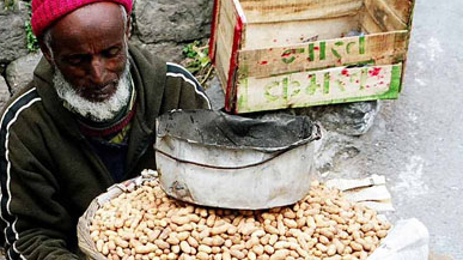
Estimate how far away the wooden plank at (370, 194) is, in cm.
274.0
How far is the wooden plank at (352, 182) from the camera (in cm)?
277.3
